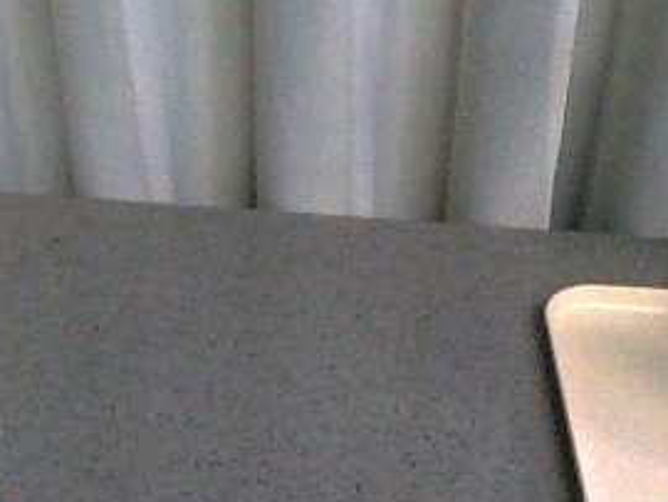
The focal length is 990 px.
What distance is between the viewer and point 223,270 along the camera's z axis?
2.037 feet

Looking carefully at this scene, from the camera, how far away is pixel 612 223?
688mm

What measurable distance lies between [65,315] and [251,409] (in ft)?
0.458

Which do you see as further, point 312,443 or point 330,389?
point 330,389

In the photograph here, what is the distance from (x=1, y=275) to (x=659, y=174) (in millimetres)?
423

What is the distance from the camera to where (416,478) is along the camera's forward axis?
45.4cm

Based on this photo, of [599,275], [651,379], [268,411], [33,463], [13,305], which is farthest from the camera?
[599,275]

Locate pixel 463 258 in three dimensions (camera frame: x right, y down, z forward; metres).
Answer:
(0.084, 0.005, 0.646)

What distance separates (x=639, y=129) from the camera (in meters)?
0.641

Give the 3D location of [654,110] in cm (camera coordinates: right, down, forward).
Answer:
(20.0, -8.8, 62.8)

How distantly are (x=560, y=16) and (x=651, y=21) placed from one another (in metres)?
0.060

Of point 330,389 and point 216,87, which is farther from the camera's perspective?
point 216,87

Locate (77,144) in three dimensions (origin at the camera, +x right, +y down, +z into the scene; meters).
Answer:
(-0.177, -0.073, 0.679)

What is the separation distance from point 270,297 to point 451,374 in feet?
0.407

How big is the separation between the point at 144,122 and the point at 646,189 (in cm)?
33.4

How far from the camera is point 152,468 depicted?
1.482 ft

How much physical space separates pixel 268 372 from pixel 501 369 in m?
0.125

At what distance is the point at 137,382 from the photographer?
0.511m

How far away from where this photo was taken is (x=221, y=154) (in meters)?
0.698

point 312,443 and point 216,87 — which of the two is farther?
point 216,87

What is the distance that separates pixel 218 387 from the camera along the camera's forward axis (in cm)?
50.9

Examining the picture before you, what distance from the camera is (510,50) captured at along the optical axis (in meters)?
0.611

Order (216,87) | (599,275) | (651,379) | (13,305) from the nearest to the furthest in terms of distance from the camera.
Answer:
(651,379) < (13,305) < (599,275) < (216,87)
